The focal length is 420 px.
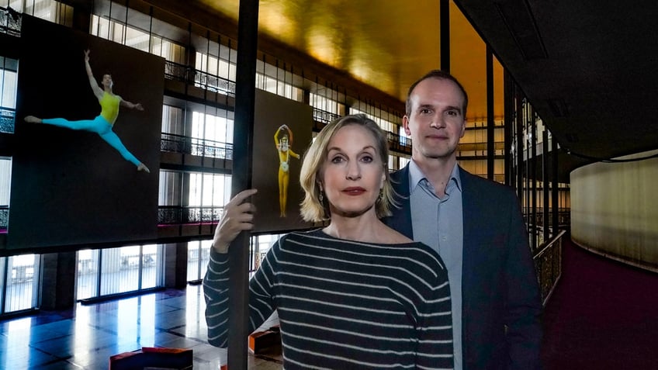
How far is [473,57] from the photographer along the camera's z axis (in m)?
14.1

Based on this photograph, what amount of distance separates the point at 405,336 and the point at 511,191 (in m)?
0.89

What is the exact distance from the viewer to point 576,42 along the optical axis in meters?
3.09

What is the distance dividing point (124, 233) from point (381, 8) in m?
8.88

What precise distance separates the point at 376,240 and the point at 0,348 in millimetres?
11160

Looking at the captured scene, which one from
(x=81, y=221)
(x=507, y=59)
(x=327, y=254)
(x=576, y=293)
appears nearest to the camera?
(x=327, y=254)

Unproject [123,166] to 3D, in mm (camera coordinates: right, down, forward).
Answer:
(-5448, -494, 11055)

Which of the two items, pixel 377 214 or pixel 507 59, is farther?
pixel 507 59

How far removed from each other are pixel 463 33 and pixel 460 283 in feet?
39.4

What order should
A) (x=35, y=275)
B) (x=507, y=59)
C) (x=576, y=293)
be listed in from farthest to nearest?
(x=35, y=275) → (x=576, y=293) → (x=507, y=59)

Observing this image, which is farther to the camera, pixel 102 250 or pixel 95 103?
pixel 102 250

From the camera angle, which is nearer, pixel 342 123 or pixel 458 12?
pixel 342 123

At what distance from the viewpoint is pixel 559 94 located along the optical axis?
4.52m

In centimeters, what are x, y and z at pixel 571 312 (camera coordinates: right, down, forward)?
(389, 204, 668)

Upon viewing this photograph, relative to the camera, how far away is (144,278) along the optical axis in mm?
14711

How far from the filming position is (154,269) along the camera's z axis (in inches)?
591

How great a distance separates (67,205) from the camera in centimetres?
975

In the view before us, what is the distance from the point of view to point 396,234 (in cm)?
128

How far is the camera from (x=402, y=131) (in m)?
28.1

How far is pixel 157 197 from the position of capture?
11.8m

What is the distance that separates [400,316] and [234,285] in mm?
475

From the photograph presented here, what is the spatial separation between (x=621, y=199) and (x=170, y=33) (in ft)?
49.2

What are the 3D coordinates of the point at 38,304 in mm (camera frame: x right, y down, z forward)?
(-8329, 3425, 11938)
